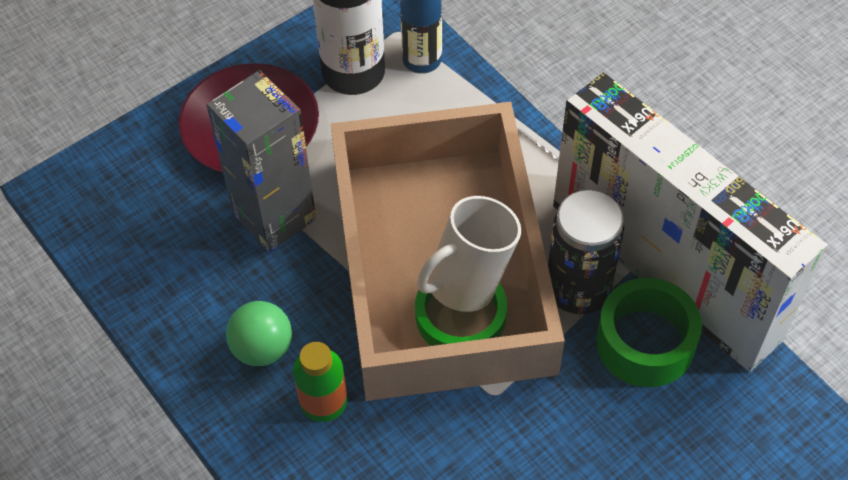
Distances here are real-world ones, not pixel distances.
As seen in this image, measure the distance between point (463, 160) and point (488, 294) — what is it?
0.22m

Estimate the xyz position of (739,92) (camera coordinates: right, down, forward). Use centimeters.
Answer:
(60.6, -28.3, 254.4)

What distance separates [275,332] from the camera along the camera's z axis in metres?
1.33

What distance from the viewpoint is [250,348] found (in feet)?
4.34

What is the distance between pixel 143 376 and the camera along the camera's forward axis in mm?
1368

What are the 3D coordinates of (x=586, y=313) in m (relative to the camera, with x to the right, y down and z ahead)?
(0.171, 0.077, 1.392)

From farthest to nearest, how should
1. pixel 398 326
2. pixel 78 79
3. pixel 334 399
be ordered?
1. pixel 78 79
2. pixel 398 326
3. pixel 334 399

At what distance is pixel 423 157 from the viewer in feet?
4.92

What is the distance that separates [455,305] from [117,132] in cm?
47.1

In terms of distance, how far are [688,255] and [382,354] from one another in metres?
0.32

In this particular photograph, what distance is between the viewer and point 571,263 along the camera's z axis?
1314 mm

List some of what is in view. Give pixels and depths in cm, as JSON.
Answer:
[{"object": "mug", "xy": [466, 263], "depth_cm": 130.1}, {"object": "box", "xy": [263, 159], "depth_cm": 131.3}]

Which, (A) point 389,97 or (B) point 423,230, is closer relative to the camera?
(B) point 423,230

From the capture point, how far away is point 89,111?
2.54m

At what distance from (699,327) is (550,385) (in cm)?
16.2

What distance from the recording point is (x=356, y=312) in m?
1.32

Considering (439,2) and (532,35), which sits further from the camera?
(532,35)

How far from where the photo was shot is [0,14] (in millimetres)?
2674
